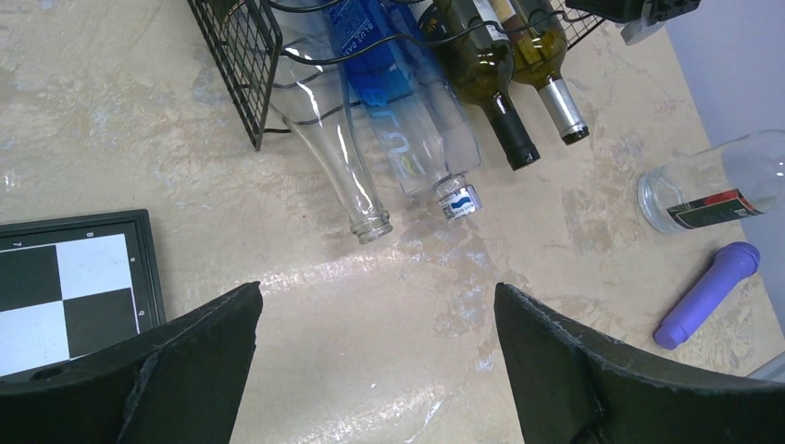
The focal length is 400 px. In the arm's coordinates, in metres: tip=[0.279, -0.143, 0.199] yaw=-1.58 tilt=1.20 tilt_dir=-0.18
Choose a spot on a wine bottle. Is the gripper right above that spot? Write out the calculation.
Wine bottle: at (475, 57)
Where the gripper would land: (288, 324)
Gap right in the image ≈ 0.138 m
Gap up in the image ≈ 0.243 m
Image right, in the arm's axes = (cos(yaw), sin(yaw)) = (cos(-1.58), sin(-1.58)) = (-0.009, -1.000)
Image up, in the arm's axes = (-sin(yaw), cos(yaw)) = (1.000, -0.009)
Move = gap right × image right + gap up × image up = 0.138 × (-0.009, -1.000) + 0.243 × (1.000, -0.009) = (0.242, -0.140) m
Target = tip + move = (0.279, -0.143) + (0.242, -0.140) = (0.521, -0.283) m
Distance to move = √(0.242² + (-0.140)²) = 0.280 m
Lined up (within 0.02 m)? 0.280 ≥ 0.02, so no
